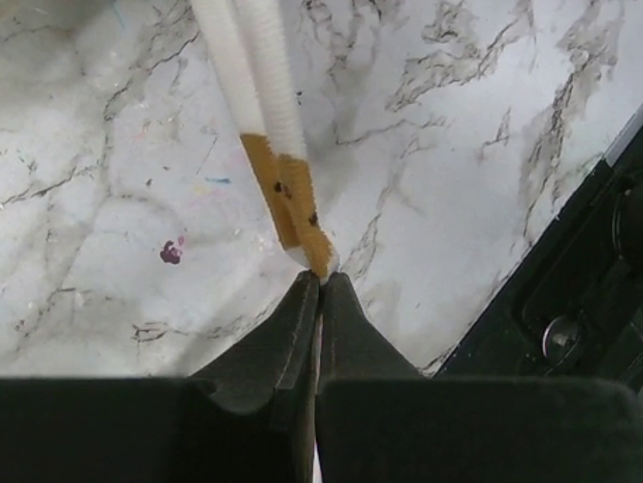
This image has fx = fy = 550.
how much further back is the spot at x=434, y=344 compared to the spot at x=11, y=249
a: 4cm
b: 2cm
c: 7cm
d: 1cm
c
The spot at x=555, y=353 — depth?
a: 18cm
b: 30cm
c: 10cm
b
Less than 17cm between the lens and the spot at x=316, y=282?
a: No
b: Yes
b
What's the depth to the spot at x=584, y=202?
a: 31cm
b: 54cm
a
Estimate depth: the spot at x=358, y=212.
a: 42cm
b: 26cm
b
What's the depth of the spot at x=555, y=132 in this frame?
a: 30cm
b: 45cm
a
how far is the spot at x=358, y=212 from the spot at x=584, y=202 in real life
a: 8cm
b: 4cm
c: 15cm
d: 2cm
c
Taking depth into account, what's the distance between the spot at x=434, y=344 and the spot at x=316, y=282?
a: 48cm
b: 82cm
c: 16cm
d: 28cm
c
